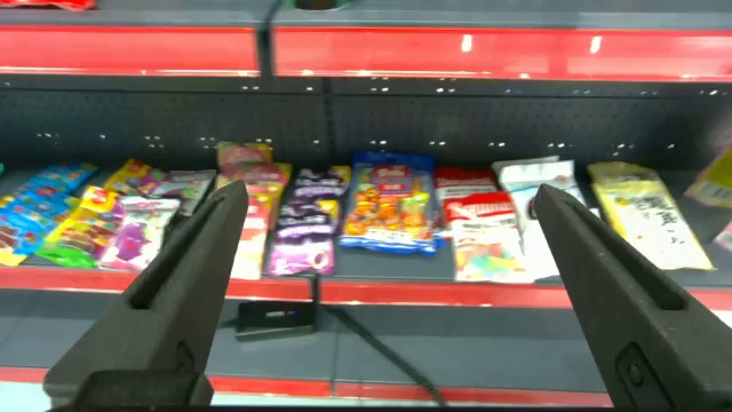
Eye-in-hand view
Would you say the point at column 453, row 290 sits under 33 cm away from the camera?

no

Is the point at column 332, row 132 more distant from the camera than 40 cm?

yes

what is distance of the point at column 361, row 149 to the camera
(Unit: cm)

Close to 76.2 cm.

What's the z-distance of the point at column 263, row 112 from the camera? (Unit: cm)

Depth: 70.8 cm.

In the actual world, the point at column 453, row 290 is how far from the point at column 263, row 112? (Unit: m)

About 0.469 m.

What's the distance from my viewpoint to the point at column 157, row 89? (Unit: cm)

Maybe 68.6 cm.

